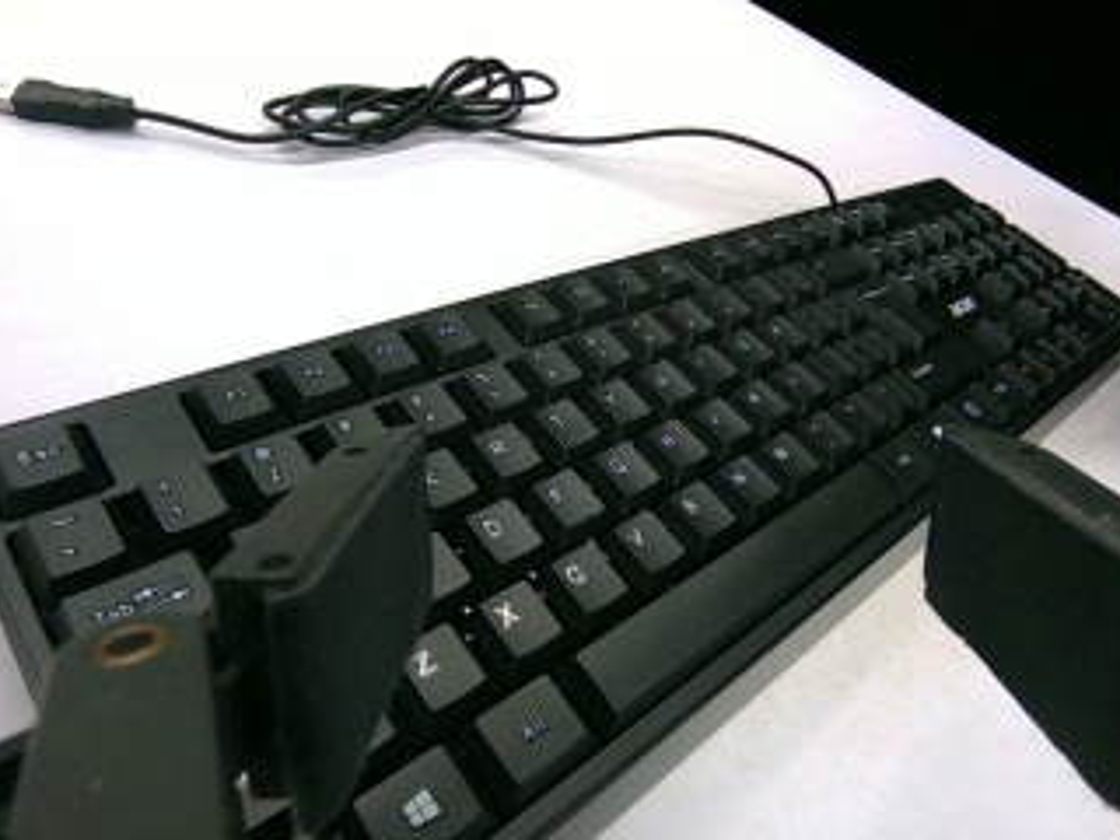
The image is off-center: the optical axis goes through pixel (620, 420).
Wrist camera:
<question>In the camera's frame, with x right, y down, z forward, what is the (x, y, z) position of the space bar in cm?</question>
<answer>(0.9, 4.9, 16.2)</answer>
